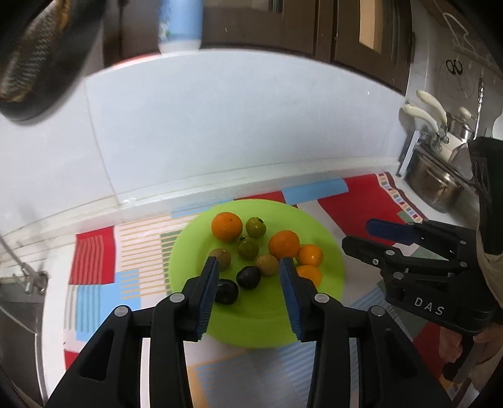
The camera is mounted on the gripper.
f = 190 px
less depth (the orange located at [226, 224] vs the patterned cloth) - The patterned cloth.
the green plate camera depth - 6.9 in.
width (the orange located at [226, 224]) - 1.6 in.
